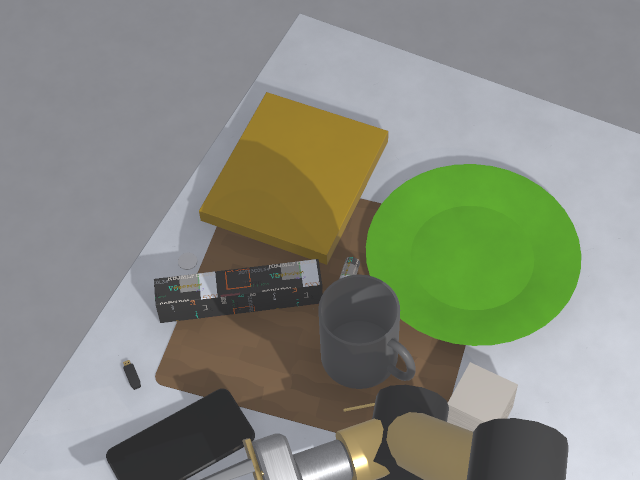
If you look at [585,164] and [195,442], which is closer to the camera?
[195,442]

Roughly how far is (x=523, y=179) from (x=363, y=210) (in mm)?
206

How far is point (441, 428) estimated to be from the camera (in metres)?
1.25

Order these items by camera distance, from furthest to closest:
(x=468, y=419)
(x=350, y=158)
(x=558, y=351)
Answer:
(x=350, y=158)
(x=558, y=351)
(x=468, y=419)

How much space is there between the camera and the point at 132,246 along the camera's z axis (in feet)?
7.97

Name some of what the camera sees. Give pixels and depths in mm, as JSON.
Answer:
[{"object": "box", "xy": [238, 291], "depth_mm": 1555}, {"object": "mug", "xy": [361, 322], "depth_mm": 1576}]

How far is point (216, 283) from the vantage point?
1562 mm

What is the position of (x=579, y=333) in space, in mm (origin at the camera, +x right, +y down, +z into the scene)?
(309, 111, 1566)

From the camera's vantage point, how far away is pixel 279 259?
163.2 cm

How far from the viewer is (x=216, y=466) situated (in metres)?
1.49

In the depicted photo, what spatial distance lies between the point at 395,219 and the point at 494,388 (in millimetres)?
281

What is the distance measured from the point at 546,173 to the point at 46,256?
1.09 metres

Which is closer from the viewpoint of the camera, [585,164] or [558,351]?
[558,351]

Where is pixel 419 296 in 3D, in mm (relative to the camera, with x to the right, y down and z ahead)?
(120, 68, 1589)

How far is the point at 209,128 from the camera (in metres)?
2.57

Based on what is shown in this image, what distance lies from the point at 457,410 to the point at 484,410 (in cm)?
3.0

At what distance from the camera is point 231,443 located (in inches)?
58.71

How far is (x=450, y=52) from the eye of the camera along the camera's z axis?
2662 mm
